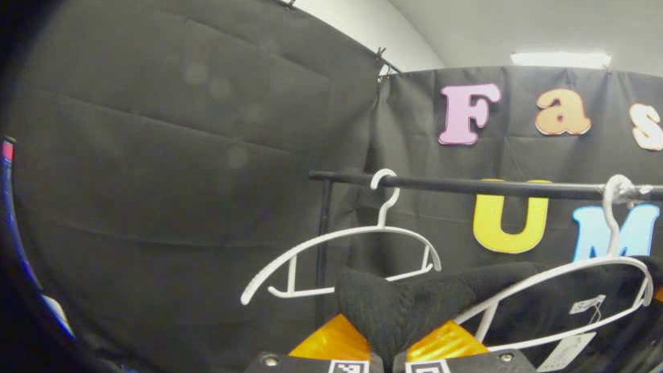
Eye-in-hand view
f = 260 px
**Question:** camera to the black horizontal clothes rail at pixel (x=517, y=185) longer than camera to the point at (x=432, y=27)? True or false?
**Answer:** False

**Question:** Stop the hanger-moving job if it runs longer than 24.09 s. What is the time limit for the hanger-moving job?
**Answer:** 24.09 s

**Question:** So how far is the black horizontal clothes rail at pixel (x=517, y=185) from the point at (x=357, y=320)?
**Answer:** Best guess: 0.224 m.

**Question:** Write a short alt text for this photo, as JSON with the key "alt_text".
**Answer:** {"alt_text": "White hangers and a dark garment on a clothes rail, with colourful letters on a black backdrop behind"}

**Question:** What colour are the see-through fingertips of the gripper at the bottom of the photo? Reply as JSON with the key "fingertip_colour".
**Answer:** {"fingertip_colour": "orange"}

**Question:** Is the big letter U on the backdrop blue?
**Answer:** No, it is yellow.

